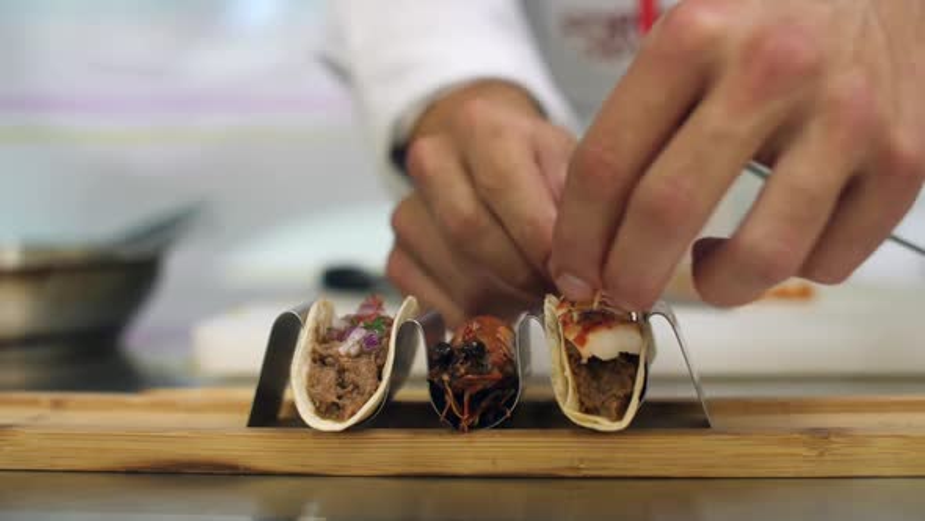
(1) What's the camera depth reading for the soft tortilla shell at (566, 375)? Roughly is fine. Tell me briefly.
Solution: Somewhere near 467 mm.
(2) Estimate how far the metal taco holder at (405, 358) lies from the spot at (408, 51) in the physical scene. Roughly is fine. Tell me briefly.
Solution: Approximately 230 mm.
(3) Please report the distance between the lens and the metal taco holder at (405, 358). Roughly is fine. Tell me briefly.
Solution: Somewhere near 519 mm.
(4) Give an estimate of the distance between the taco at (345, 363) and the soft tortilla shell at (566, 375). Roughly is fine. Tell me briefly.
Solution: ~77 mm
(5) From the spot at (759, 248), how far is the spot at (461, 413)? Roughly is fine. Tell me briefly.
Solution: Close to 116 mm.
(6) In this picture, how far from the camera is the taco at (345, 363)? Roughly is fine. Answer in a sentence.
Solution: That's 482 mm.
